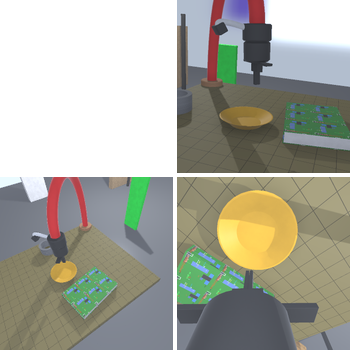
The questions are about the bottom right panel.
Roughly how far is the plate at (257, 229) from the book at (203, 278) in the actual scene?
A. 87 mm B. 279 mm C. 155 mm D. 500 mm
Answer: C. 155 mm
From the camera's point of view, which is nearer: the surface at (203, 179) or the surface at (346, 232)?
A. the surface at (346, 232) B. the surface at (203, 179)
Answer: B. the surface at (203, 179)
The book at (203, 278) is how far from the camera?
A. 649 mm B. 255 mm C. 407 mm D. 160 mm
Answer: B. 255 mm
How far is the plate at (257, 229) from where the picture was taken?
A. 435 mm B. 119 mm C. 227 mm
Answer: C. 227 mm
